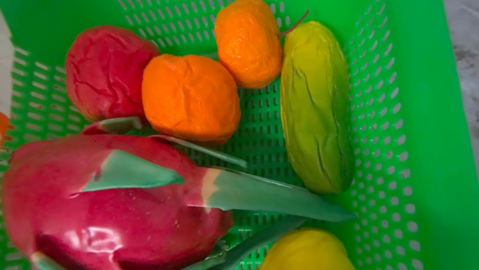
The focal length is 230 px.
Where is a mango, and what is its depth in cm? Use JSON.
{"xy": [316, 104], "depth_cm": 14.4}
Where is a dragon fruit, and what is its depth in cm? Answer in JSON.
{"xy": [110, 213], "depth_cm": 11.3}
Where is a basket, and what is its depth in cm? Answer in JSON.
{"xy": [443, 140], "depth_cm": 9.3}
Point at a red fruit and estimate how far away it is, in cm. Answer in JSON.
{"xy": [103, 71], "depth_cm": 16.2}
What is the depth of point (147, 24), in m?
0.197
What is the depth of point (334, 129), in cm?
14.2
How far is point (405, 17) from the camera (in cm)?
10.4
